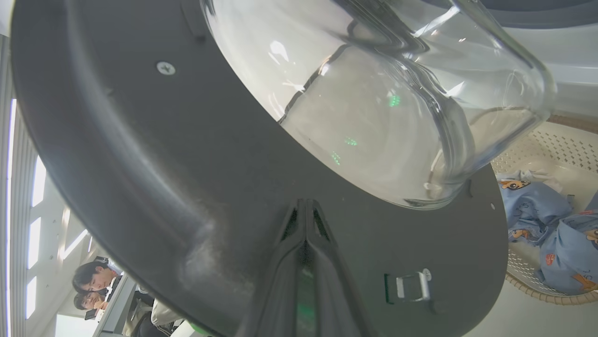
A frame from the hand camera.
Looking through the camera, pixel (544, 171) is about 40.1 cm away.
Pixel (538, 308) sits 34.2 cm from the camera.
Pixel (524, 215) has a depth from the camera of 34.0 cm.
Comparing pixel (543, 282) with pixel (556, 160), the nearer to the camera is pixel (543, 282).
